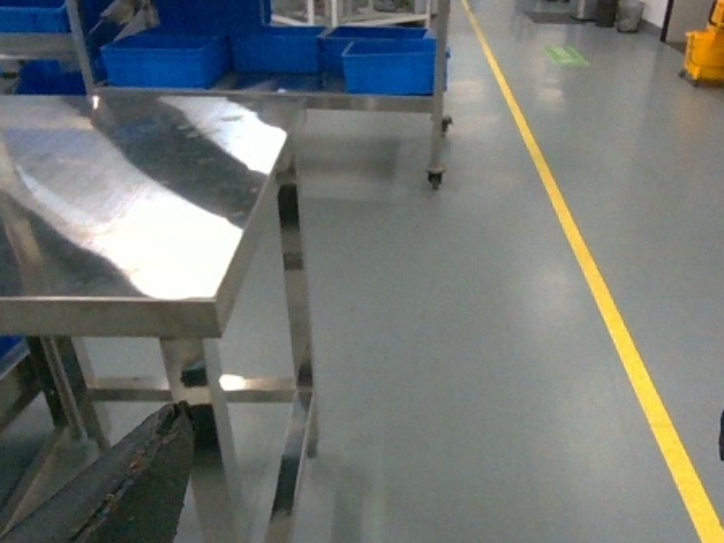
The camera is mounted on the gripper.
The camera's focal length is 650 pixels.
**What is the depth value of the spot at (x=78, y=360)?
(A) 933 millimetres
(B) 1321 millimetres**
B

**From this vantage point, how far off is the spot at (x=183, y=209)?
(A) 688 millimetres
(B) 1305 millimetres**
A

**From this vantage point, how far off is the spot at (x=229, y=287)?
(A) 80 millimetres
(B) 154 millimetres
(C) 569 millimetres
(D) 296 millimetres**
C

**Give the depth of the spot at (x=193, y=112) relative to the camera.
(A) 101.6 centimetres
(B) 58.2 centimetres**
A

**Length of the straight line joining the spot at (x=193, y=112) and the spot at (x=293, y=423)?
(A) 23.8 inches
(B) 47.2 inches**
A

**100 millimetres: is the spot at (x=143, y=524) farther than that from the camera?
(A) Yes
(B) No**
B

